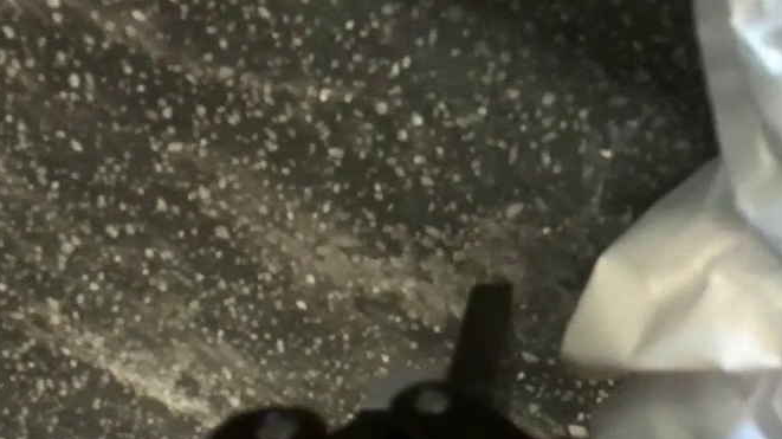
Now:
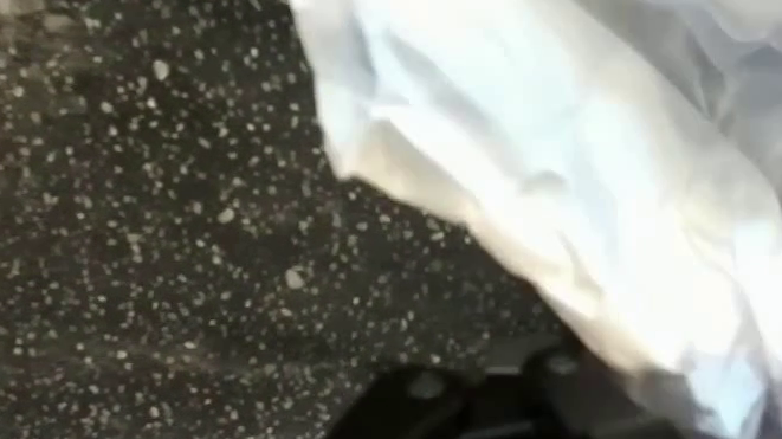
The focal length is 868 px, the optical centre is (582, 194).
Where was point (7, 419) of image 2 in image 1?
out of view
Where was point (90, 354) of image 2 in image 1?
out of view
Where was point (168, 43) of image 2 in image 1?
out of view
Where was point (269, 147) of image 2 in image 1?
out of view
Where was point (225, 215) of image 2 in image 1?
out of view
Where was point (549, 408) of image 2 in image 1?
on the gripper
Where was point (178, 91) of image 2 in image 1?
out of view
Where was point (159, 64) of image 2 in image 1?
out of view
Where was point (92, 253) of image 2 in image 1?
out of view
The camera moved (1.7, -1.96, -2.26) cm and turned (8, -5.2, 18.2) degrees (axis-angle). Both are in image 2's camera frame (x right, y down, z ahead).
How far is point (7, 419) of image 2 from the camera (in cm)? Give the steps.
In image 1: out of view, so can't triangulate
Estimated depth ~ 22.0 cm
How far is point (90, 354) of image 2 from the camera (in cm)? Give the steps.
In image 1: out of view, so can't triangulate
Estimated depth ~ 20.8 cm
